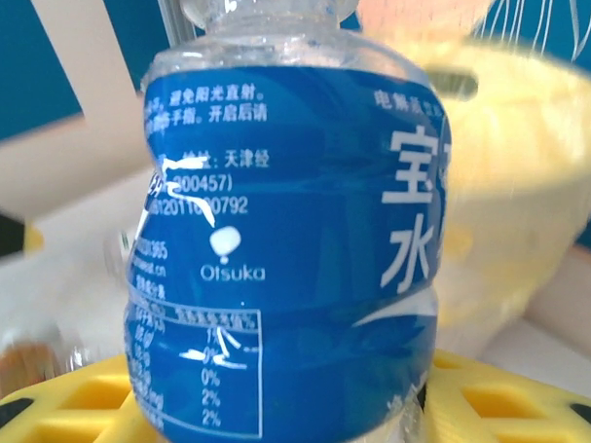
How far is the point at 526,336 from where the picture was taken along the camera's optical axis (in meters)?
0.463

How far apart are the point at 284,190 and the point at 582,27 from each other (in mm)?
372

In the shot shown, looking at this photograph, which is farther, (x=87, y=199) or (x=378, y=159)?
(x=87, y=199)

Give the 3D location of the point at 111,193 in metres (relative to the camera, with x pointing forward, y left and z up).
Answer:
(0.738, 0.357, 0.055)

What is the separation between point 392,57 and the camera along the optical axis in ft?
0.223

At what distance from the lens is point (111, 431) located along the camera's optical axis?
2.17 inches

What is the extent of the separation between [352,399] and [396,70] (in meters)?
0.055

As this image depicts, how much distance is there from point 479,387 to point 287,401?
38mm

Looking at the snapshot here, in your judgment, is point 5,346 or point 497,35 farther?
point 5,346

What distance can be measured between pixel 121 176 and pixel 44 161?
0.151 m

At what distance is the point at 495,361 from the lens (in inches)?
17.41

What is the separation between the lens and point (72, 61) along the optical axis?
66.4cm

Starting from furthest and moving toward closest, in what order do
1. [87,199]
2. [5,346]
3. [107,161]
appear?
[107,161] > [87,199] > [5,346]

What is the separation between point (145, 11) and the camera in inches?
27.84

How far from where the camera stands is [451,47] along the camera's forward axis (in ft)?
1.283

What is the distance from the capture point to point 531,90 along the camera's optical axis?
12.37 inches

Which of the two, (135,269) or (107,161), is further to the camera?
(107,161)

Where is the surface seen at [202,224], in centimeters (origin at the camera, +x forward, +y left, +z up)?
(5.9, 1.4, 0.0)

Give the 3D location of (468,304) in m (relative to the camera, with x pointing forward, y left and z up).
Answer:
(0.233, -0.106, -0.051)

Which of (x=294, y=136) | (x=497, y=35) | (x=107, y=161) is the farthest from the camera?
(x=107, y=161)

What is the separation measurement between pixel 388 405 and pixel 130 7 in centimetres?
81.5

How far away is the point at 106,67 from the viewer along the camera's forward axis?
2.321 feet

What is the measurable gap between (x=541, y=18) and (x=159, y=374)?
0.400m
